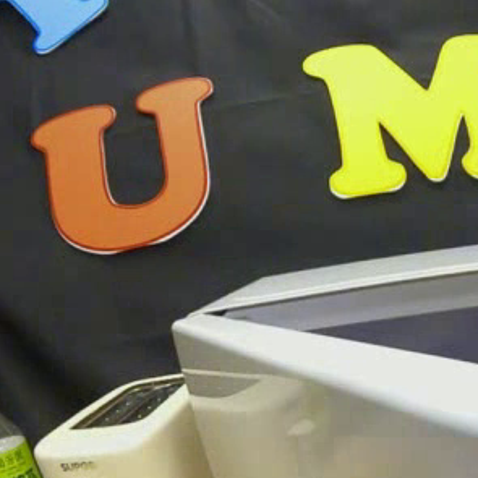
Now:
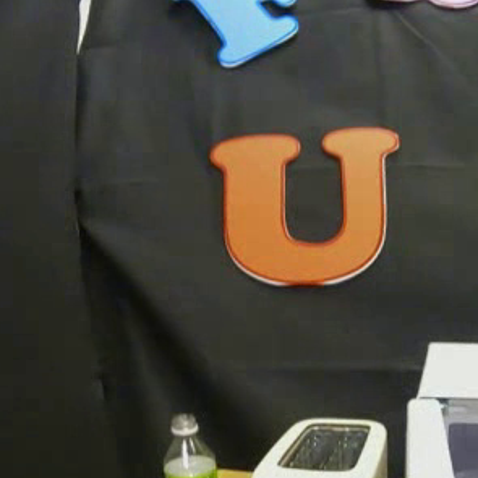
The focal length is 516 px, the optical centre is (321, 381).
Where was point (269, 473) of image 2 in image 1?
[58, 438]
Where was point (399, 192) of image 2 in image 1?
[219, 134]
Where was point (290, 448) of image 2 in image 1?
[98, 411]
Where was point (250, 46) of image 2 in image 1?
[62, 29]
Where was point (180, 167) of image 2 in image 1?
[7, 159]
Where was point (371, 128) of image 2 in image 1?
[183, 79]
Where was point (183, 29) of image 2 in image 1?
[3, 28]
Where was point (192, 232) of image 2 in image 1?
[24, 219]
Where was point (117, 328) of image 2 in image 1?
out of view
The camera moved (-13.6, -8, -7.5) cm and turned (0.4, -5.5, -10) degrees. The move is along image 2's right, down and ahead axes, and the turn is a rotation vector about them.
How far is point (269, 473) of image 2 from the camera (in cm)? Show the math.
Same point in image 1: (58, 438)
Lens distortion: too large to triangulate
Depth by eye: about 48.5 cm
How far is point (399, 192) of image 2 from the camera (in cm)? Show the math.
Same point in image 1: (219, 134)
Lens distortion: too large to triangulate
Depth by eye: about 74.6 cm
